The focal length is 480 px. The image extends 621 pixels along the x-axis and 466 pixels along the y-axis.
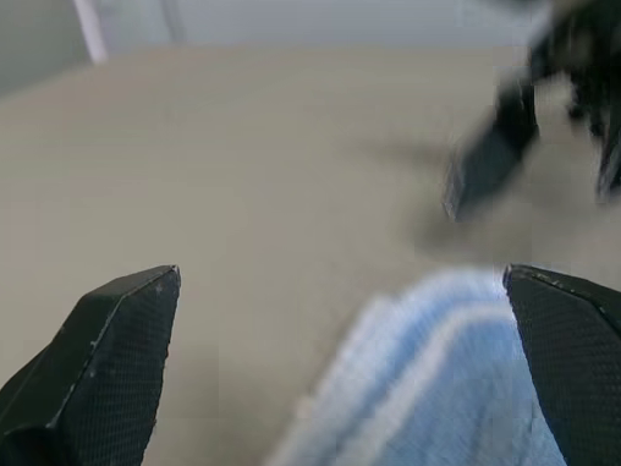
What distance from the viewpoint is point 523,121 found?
227mm

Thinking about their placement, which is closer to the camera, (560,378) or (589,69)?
(560,378)

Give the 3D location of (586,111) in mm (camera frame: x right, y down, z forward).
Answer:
(127, -56, 224)

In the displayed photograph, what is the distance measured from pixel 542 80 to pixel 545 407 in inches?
7.21

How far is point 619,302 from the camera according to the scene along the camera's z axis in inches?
2.97

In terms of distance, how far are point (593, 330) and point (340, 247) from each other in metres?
0.188

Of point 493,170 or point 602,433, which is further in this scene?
point 493,170

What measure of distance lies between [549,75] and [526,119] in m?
0.021

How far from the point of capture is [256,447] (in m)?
0.159

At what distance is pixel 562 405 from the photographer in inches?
3.25

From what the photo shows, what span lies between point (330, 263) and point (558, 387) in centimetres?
16.8

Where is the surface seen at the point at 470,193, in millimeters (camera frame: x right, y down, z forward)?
(71, -17, 217)

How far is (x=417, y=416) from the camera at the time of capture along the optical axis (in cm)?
15.5

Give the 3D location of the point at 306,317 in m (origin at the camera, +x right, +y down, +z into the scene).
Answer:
(-0.002, 0.038, 0.216)

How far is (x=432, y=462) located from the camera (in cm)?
13.8

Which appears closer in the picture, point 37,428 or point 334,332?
point 37,428

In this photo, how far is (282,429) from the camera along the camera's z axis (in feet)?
0.540

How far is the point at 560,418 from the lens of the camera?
0.274ft

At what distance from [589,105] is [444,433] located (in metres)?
0.163

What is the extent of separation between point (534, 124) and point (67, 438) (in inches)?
9.17

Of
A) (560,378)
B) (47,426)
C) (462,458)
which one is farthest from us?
(462,458)

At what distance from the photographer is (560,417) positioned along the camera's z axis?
0.274ft

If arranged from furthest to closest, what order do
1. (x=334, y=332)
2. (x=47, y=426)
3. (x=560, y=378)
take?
(x=334, y=332), (x=560, y=378), (x=47, y=426)
